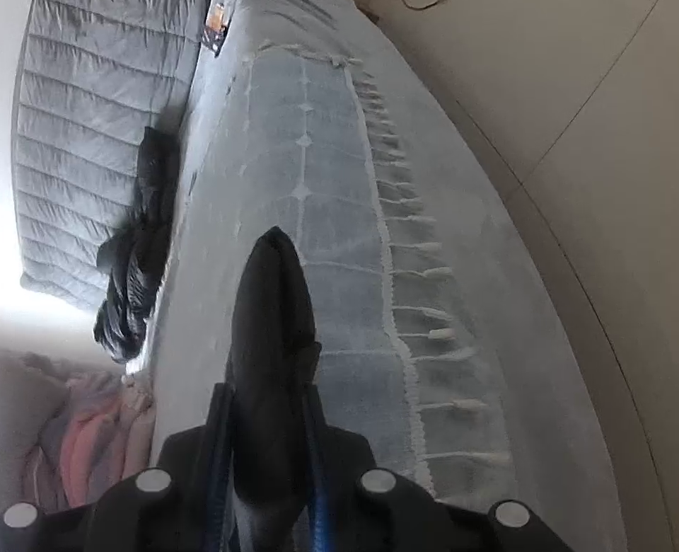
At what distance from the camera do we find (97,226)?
5.395ft

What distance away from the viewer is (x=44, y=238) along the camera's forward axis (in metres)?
1.674

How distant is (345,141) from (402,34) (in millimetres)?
908

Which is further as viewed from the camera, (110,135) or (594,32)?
(110,135)

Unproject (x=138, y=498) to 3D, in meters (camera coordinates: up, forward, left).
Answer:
(-0.041, 0.066, 0.035)

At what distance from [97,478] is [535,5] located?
3.558 ft

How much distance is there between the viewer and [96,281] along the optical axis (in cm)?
185.3

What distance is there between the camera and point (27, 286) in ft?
6.190

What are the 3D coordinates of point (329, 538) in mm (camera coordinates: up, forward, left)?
(-47, 68, 0)

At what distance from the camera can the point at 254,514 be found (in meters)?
0.099

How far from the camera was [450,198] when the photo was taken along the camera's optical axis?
0.462 m

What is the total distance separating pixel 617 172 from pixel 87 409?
913mm

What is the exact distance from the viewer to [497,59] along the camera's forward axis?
713 mm

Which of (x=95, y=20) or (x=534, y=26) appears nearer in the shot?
(x=534, y=26)

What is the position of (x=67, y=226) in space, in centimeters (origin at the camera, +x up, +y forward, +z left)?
(23.0, 163.8, 118.2)

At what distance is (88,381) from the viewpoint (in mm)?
735

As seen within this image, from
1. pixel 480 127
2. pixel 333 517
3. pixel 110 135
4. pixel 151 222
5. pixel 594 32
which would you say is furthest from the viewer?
pixel 110 135

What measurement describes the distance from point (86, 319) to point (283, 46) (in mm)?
2353

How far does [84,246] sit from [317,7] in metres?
1.473

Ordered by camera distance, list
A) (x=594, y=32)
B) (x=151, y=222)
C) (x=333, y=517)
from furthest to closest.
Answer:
(x=151, y=222), (x=594, y=32), (x=333, y=517)

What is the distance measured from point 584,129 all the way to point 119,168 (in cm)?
153.7

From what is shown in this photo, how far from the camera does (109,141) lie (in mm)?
1398

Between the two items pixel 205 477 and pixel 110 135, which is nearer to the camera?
pixel 205 477
